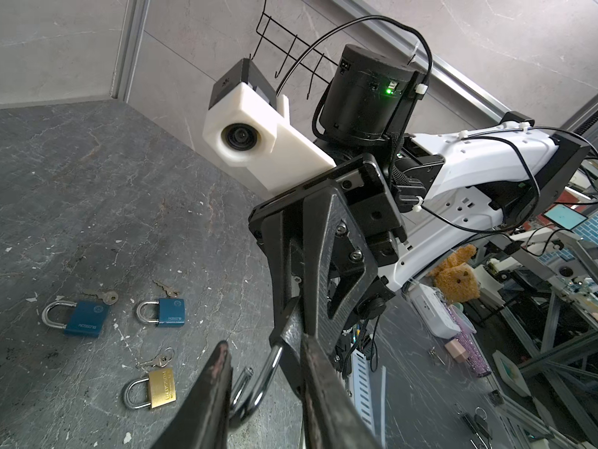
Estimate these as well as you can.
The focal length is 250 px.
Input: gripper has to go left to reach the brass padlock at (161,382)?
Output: yes
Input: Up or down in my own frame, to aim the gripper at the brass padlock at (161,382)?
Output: down
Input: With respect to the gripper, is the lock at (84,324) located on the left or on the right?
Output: left
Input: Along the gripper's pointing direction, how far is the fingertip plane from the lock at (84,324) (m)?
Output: 0.145 m
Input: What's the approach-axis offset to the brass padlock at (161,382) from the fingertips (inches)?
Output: 4.6 in
